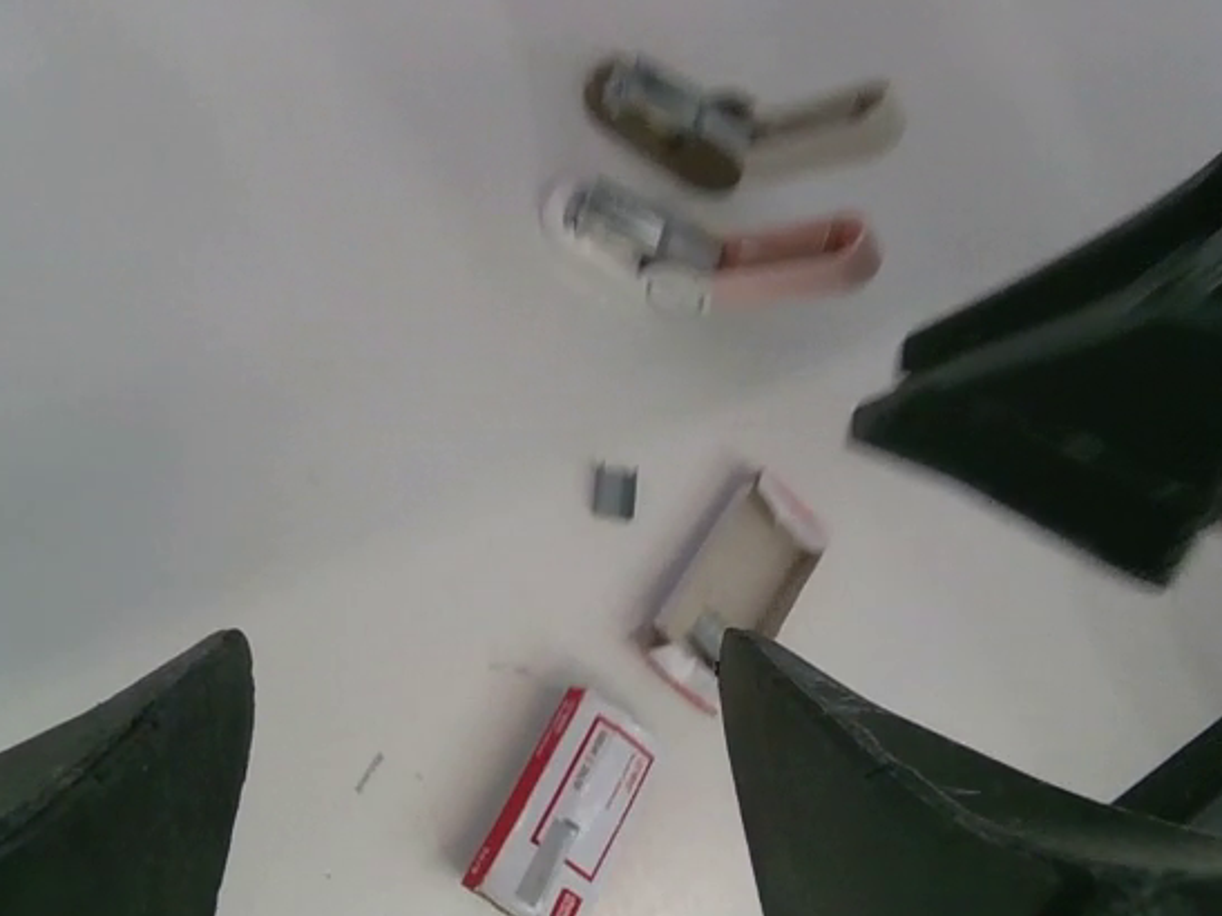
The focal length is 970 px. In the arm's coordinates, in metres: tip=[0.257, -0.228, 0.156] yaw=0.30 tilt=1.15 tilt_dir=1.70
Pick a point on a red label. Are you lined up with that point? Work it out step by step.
Red label: at (566, 816)
Where the gripper would land, going straight down: (321, 715)
Offset right in the image ≈ 0.070 m
Offset up in the image ≈ -0.029 m
Image right, in the arm's axes = (cos(yaw), sin(yaw)) = (cos(0.30), sin(0.30)) = (0.955, 0.296)
Image up, in the arm's axes = (-sin(yaw), cos(yaw)) = (-0.296, 0.955)
Move = offset right × image right + offset up × image up = 0.070 × (0.955, 0.296) + (-0.029) × (-0.296, 0.955) = (0.075, -0.007) m
Goal = tip + move = (0.257, -0.228) + (0.075, -0.007) = (0.332, -0.235) m
Distance to move = √(0.075² + (-0.007)²) = 0.075 m
Lined up (within 0.02 m)? 0.075 ≥ 0.02, so no
